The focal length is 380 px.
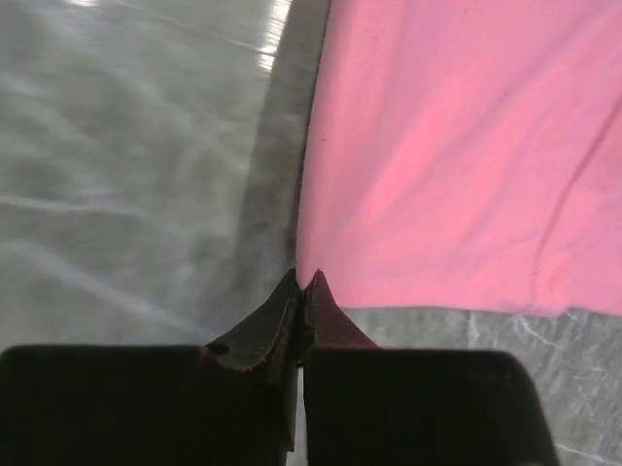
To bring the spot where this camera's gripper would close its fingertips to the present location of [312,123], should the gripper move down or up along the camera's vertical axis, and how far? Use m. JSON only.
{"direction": "up", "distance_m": 0.065}

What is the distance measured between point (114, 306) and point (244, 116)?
0.101 metres

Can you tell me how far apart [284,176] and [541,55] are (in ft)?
0.465

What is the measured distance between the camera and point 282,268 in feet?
0.610

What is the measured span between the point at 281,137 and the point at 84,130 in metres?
0.076

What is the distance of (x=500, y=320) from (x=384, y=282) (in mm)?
98

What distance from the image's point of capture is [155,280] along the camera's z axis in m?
0.169

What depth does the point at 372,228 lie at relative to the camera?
19.0cm

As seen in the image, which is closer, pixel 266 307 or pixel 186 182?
pixel 266 307

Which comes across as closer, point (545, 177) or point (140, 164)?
point (140, 164)

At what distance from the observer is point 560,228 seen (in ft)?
0.756

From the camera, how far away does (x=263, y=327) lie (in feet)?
0.289

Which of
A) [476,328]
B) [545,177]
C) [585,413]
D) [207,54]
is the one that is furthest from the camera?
[585,413]

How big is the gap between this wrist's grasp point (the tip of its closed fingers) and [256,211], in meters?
0.042

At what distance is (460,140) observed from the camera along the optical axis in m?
0.188

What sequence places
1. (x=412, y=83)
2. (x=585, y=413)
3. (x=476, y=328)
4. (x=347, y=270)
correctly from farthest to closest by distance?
(x=585, y=413), (x=476, y=328), (x=347, y=270), (x=412, y=83)

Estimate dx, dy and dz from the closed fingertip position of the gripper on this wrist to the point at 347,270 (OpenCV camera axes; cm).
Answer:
(2.0, 0.1, 4.4)

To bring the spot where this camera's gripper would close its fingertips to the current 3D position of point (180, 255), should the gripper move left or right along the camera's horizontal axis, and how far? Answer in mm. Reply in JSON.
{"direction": "left", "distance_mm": 56}

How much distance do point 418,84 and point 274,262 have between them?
0.105m

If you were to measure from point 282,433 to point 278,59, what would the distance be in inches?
5.37

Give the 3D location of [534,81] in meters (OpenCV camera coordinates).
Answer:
(0.109, -0.076, 0.191)

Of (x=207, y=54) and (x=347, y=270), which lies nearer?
(x=207, y=54)

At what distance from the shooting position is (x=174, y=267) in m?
0.170

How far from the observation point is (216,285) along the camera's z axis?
17.9 centimetres

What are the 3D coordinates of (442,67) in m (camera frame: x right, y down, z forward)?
(0.056, -0.074, 0.172)

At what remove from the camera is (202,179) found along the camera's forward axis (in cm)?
16.1

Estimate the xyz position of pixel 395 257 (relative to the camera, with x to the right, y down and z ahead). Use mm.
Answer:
(40, 14, 198)
